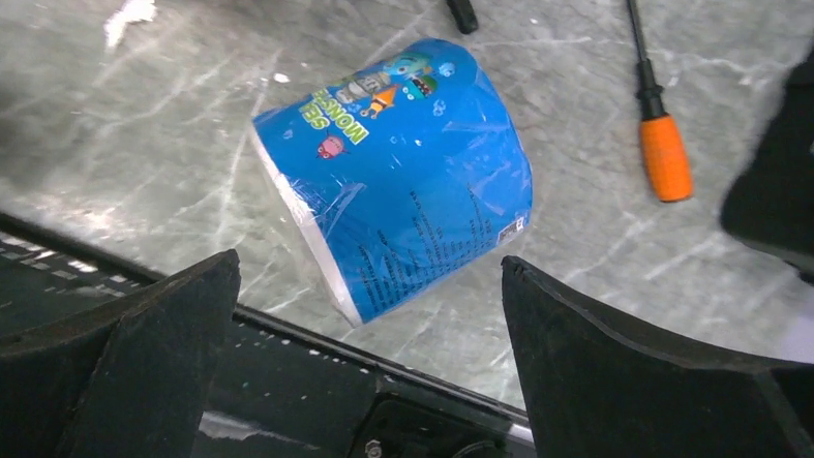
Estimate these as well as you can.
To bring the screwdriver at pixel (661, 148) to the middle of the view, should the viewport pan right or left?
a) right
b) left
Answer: a) right
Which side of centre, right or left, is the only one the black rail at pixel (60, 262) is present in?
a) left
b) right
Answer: a) left
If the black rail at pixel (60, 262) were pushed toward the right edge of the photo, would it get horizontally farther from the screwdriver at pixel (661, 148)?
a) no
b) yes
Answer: a) no
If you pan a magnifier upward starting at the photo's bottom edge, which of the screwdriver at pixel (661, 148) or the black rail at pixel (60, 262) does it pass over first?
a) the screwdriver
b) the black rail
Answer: b) the black rail
